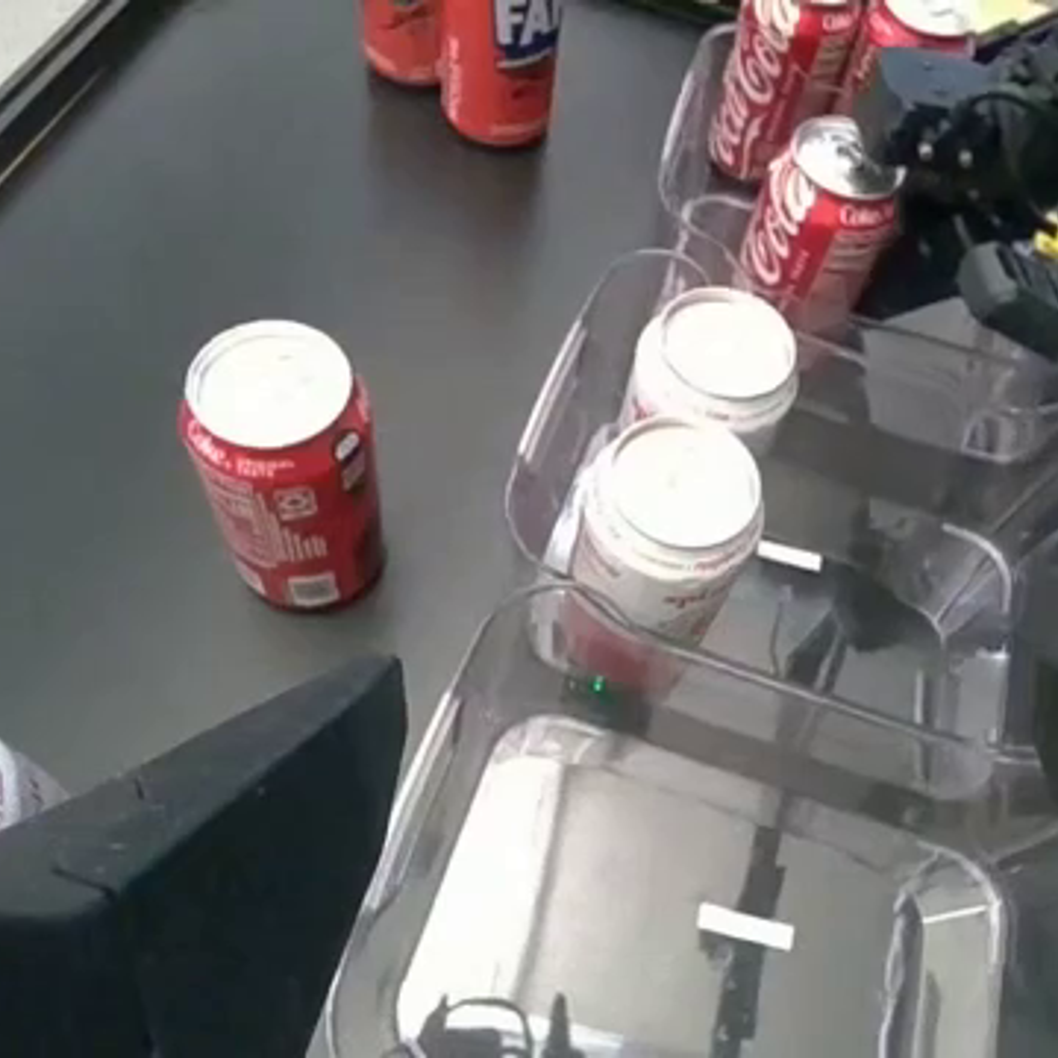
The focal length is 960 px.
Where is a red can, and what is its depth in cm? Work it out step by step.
Position in the image: (827, 216)
Edge pixels: (762, 188), (880, 254)
Apparent size = √((880 - 762)² + (254 - 188)²) = 135 px
True size ≈ 6.2 cm
Depth = focal length · true size / apparent size = 960 · 6.2 / 135 = 44.1 cm
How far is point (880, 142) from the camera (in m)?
0.399
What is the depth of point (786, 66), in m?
0.544
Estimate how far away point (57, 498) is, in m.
0.426
